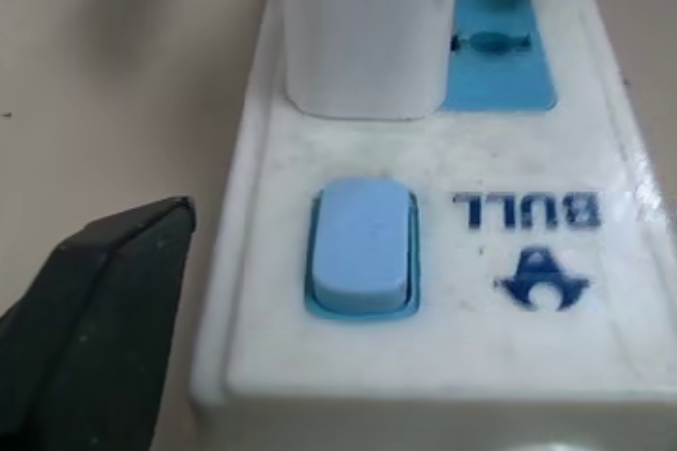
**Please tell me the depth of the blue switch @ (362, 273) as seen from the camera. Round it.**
about 9 cm

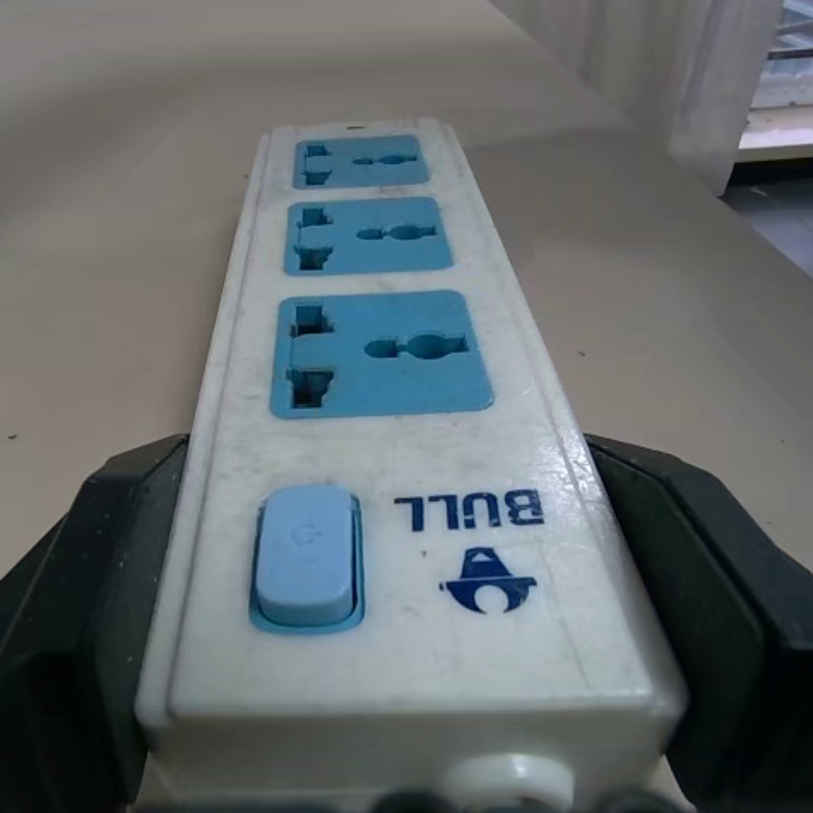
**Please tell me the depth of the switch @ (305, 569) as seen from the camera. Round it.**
about 7 cm

